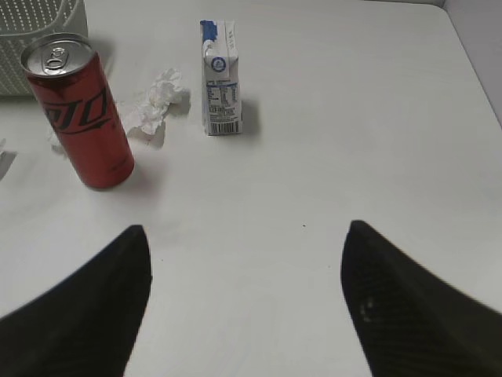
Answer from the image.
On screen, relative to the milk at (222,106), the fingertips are lower.
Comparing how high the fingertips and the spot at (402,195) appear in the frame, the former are lower.
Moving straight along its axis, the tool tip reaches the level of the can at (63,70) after 18.8 cm.
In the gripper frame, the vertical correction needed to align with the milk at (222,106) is 2.7 cm down.
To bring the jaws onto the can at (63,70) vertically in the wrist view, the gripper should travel 2.6 cm up.
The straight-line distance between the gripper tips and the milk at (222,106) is 29.3 cm.
